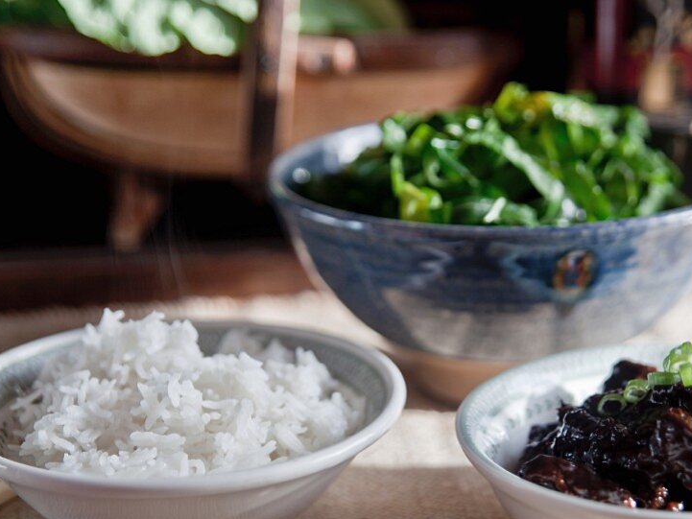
distance from the bowl of beef at (691,463) to the bowl of green vegetable at (510,224) is roughly 16 centimetres
The distance from the camera to the bowl of white rice at (174,428) is 52 centimetres.
Along the camera's viewing axis, the bowl of beef at (691,463) is 48 centimetres out.
Point (315,307) sits 78 centimetres from the camera.
The distance from the bowl of white rice at (174,428) to the cooked green vegetable at (510,165) is 19 centimetres.
